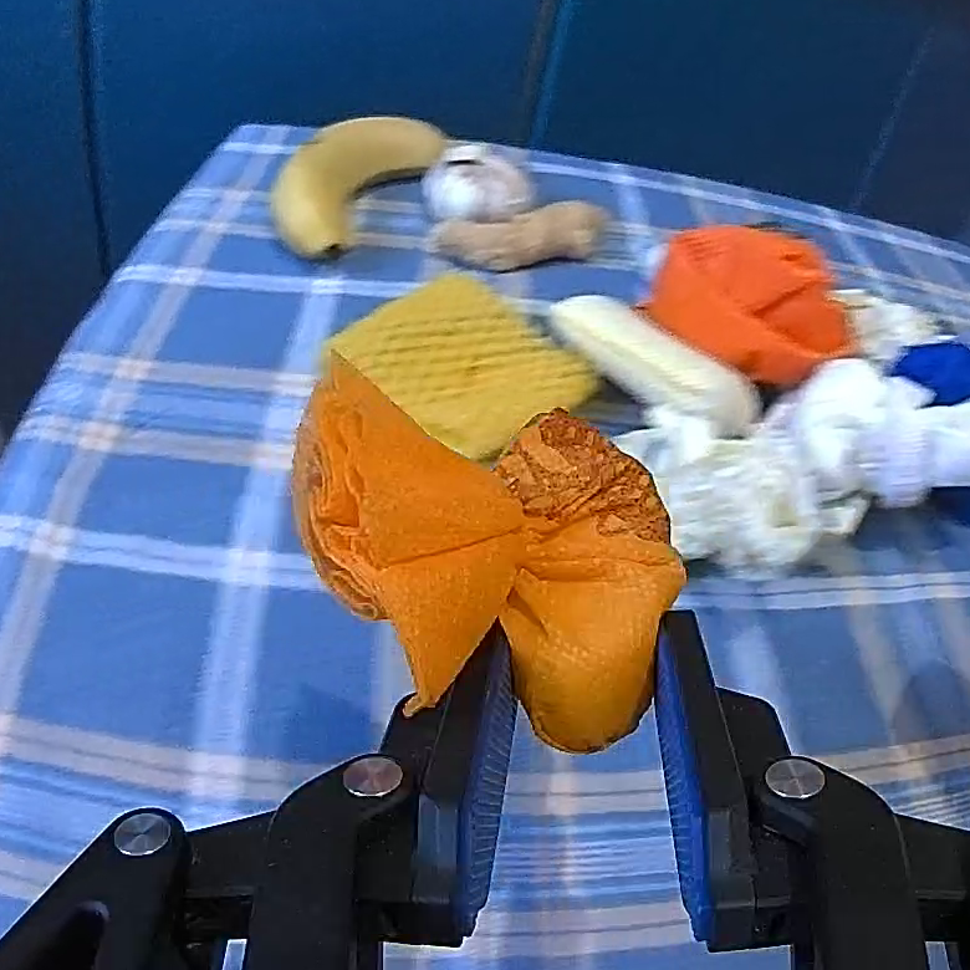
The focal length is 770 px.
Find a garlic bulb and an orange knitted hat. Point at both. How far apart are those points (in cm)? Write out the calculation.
Garlic bulb: at (473, 184), depth: about 36.5 cm
Orange knitted hat: at (755, 304), depth: about 28.2 cm
Difference across the image: about 14.1 cm
Depth difference = 36.5 - 28.2 = 8.3 cm
Distance = sqrt(difference across the image^2 + depth difference^2) = sqrt(14.1^2 + 8.3^2) = 16.4 cm
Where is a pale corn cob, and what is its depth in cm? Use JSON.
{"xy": [651, 362], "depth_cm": 26.7}
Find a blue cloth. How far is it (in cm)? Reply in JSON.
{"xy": [963, 387], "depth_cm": 26.1}
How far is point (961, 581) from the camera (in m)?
0.27
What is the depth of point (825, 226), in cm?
49.2
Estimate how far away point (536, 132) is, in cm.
66.4
